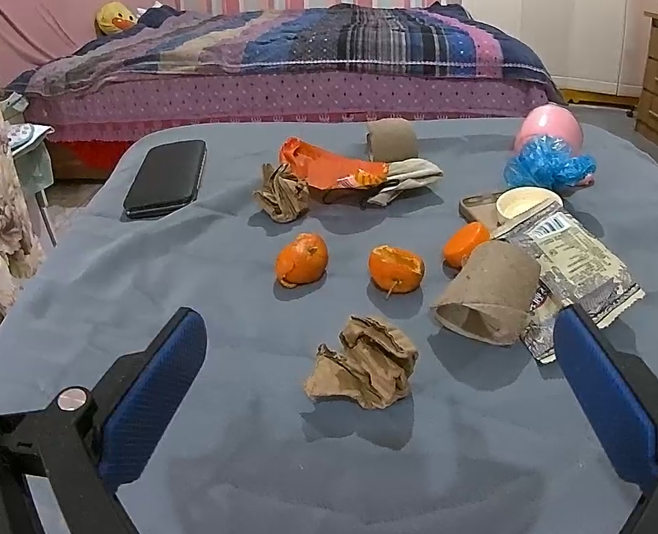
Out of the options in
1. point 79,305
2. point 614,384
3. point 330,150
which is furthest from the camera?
point 330,150

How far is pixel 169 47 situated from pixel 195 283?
1405mm

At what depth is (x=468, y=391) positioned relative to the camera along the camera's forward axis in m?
0.23

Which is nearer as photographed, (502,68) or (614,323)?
(614,323)

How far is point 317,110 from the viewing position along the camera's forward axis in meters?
1.28

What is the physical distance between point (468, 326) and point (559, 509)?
0.14 m

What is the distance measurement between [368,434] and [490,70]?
124.1 cm

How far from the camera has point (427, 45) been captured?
116.7cm

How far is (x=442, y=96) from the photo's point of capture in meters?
1.20

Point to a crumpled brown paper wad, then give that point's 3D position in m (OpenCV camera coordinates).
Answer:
(362, 362), at (0.017, 0.052, 0.226)

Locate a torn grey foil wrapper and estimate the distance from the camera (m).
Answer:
(576, 268), 0.258 m

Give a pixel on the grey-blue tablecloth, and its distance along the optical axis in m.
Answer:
[378,497], 0.185 m

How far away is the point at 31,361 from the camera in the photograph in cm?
25.0

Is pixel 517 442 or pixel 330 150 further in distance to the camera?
pixel 330 150

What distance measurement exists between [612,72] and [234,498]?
3150mm

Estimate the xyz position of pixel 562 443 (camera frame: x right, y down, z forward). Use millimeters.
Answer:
(121, 102, 190)

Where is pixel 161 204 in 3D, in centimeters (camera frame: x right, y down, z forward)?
(-17.2, -5.8, 40.3)

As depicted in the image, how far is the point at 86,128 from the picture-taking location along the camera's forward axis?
1397 millimetres

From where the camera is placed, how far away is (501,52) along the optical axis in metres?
1.13

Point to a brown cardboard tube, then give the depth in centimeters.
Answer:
(489, 293), 23.9 centimeters

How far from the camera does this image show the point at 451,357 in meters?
0.25
